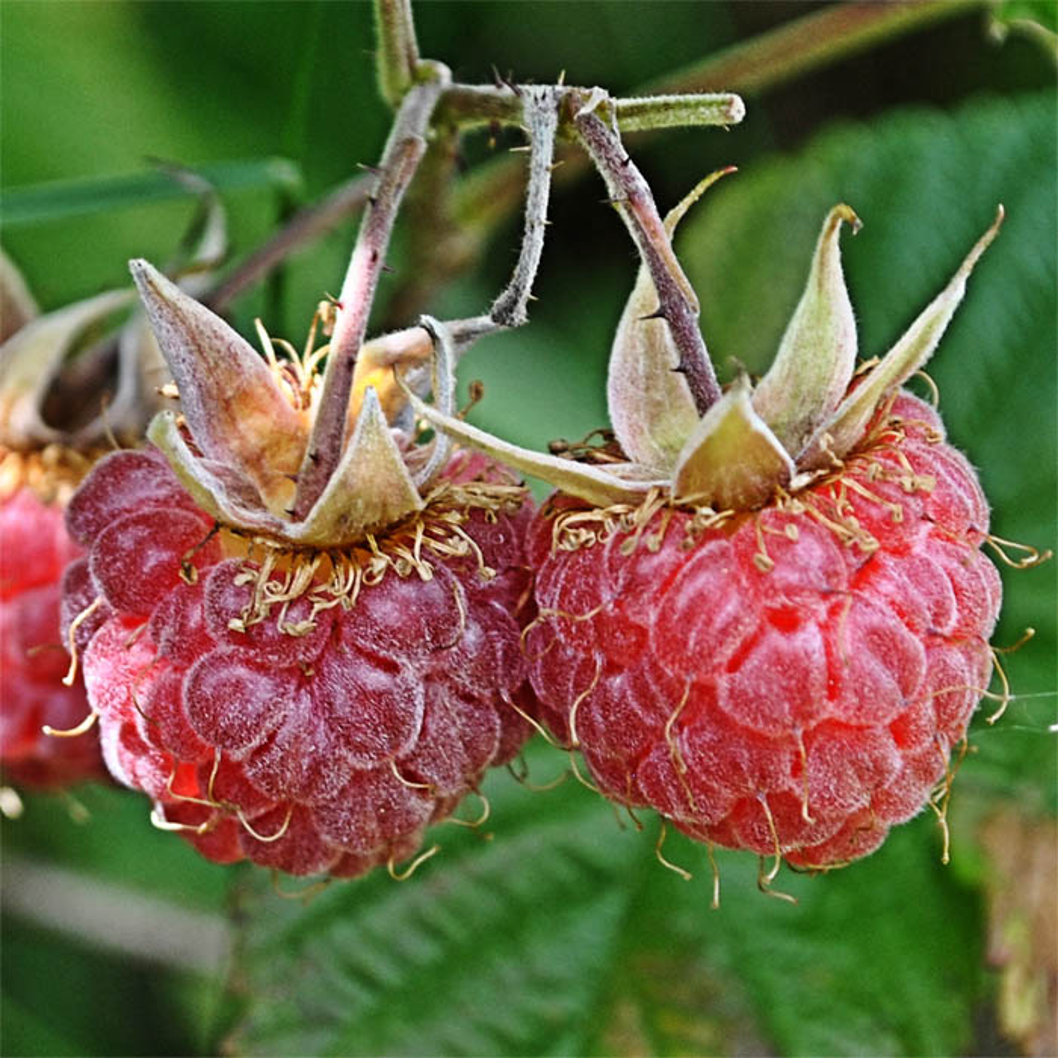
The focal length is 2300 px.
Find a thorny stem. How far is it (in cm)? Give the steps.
Position in the image: (366, 281)
Edge pixels: (298, 517), (434, 64)
Span in the image = sqrt((434 - 298)**2 + (517 - 64)**2) = 473 px
True span ~ 1.6 cm
Distance from the camera = focal length * true span / span in the image = 2300 * 1.6 / 473 = 7.8 cm
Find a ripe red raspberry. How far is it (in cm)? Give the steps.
Position in the image: (761, 573)
Edge pixels: (603, 126), (797, 863)
Span in the image = sqrt((797 - 603)**2 + (863 - 126)**2) = 762 px
True span ~ 2.5 cm
Distance from the camera = focal length * true span / span in the image = 2300 * 2.5 / 762 = 7.5 cm
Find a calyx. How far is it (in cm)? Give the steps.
Position in the image: (741, 414)
Edge pixels: (519, 469), (999, 224)
Span in the image = sqrt((999 - 519)**2 + (469 - 224)**2) = 539 px
True span ~ 1.8 cm
Distance from the camera = focal length * true span / span in the image = 2300 * 1.8 / 539 = 7.7 cm
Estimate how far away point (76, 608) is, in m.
0.08
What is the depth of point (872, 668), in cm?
7.5
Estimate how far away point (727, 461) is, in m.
0.07
